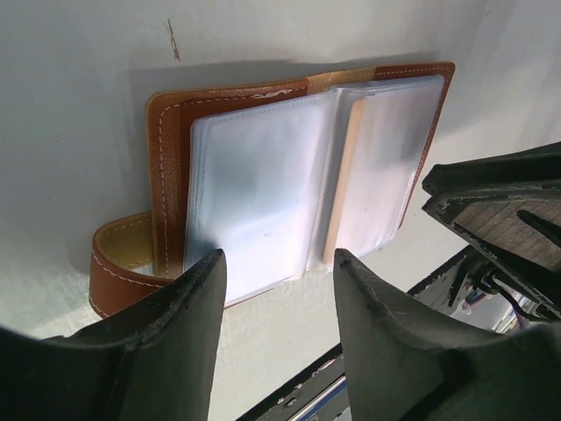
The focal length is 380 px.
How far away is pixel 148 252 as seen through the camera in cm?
13.1

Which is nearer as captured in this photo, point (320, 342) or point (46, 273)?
point (46, 273)

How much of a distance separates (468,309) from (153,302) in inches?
21.29

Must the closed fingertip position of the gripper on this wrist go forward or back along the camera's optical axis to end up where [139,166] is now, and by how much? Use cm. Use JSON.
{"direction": "back", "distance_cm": 3.3}

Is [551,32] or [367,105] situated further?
[551,32]

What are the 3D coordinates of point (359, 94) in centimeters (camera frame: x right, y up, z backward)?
(3.1, 4.6, -14.9)

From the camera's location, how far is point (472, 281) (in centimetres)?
43.6

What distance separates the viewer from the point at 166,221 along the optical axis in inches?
4.98

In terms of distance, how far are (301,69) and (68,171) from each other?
0.085m

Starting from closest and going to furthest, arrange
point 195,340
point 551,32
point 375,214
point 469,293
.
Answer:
point 195,340
point 375,214
point 551,32
point 469,293

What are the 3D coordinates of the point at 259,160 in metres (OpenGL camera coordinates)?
(-0.008, 0.018, -0.135)

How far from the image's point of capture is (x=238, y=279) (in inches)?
6.45

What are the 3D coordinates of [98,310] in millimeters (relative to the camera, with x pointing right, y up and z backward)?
(-59, -33, -122)

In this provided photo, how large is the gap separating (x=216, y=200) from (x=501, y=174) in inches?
5.35

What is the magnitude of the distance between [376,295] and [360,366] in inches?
0.73

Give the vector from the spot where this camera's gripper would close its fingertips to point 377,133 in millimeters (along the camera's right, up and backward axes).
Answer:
(43, 52, -16)

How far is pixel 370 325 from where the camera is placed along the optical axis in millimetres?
84

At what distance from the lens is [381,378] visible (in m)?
0.075

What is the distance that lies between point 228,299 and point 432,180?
0.374 ft

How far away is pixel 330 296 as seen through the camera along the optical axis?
0.247m

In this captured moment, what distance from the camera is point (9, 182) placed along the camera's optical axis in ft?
0.316

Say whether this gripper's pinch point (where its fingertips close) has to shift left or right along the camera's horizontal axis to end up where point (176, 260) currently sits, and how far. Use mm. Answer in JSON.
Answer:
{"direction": "left", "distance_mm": 37}

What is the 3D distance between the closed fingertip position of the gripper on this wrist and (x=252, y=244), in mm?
14

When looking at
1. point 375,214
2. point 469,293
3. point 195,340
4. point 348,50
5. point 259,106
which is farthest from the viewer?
point 469,293

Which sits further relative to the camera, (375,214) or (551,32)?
(551,32)

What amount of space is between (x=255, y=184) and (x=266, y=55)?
0.147ft

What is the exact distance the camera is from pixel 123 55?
98mm
